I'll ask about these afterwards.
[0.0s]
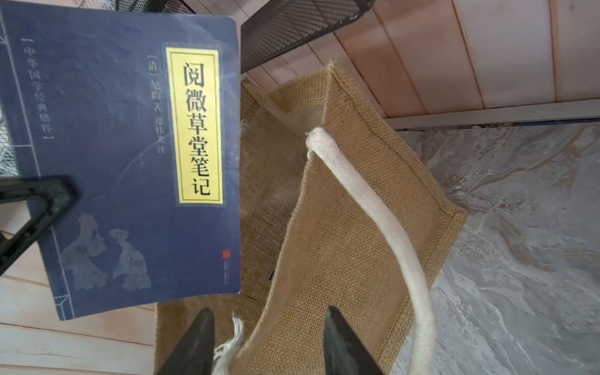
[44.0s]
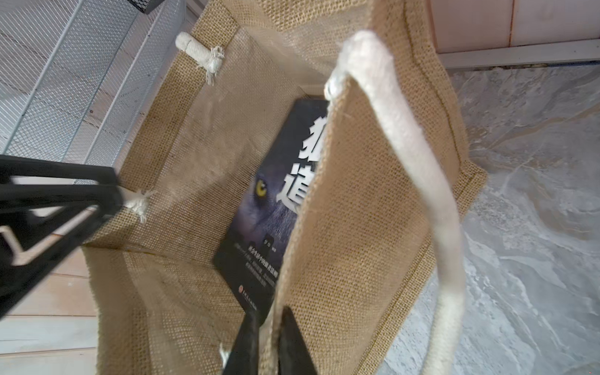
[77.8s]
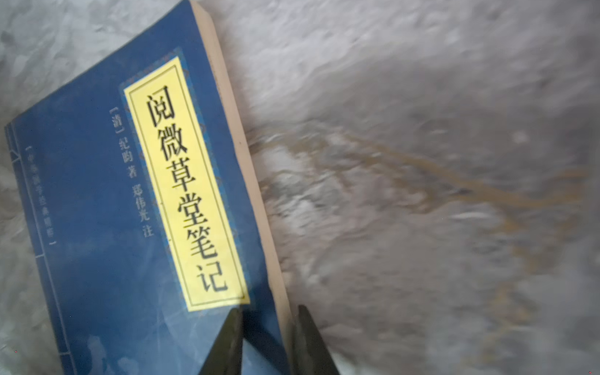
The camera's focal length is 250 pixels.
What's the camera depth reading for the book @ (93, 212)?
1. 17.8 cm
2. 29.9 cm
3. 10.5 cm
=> 3. 10.5 cm
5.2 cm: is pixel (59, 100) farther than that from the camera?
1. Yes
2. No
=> 1. Yes
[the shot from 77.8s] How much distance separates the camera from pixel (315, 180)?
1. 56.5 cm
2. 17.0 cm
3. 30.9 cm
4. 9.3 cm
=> 4. 9.3 cm
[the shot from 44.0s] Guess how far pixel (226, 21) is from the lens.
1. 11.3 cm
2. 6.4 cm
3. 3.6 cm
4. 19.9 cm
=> 4. 19.9 cm
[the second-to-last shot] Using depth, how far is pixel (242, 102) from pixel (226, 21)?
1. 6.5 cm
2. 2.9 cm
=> 1. 6.5 cm
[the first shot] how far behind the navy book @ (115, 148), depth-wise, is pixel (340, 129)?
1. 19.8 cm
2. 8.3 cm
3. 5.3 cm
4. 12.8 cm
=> 3. 5.3 cm
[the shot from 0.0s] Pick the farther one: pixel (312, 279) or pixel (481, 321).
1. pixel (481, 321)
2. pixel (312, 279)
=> 1. pixel (481, 321)
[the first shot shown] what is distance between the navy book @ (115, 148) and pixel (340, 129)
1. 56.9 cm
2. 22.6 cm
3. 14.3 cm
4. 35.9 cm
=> 3. 14.3 cm
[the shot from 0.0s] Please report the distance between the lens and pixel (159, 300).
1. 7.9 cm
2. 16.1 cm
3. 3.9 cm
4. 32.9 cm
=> 2. 16.1 cm
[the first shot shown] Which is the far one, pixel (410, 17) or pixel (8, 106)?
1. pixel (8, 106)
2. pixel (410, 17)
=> 2. pixel (410, 17)
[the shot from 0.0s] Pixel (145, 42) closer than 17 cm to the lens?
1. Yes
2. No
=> 1. Yes
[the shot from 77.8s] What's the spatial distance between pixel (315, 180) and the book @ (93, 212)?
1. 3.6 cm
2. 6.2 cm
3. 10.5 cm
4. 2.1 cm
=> 3. 10.5 cm
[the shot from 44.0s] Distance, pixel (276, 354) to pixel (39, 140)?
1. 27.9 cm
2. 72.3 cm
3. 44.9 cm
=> 3. 44.9 cm
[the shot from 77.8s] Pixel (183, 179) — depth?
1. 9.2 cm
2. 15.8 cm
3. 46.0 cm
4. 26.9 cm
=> 1. 9.2 cm
